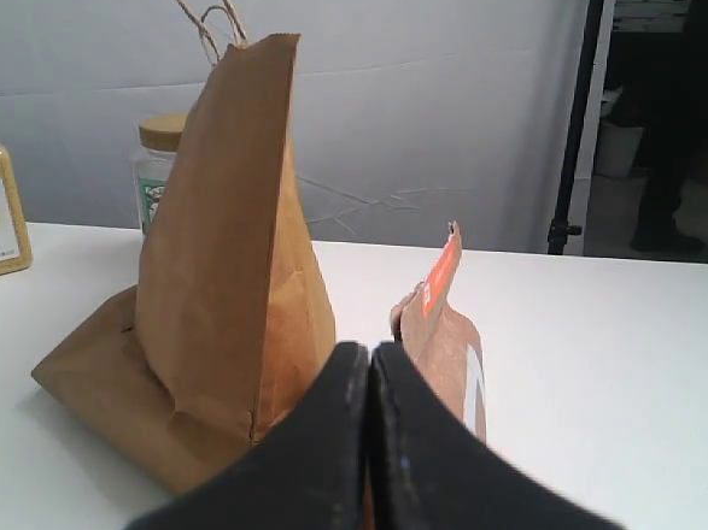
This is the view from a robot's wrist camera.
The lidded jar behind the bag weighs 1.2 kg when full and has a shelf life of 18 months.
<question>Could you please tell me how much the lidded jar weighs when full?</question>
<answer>1.2 kg</answer>
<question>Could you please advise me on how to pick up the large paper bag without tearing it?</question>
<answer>Grip it gently and lift slowly.</answer>
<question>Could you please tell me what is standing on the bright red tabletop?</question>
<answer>The tabletop is actually white, and a brown paper bag is standing on it.</answer>
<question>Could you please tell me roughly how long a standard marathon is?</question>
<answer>About 42.2 kilometres</answer>
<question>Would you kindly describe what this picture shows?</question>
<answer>A dark gripper points towards a small brown package on a white table, with a large brown paper bag, a lidded jar and a grey partition also in view.</answer>
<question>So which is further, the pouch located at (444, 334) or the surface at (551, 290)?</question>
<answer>surface at (551, 290)</answer>
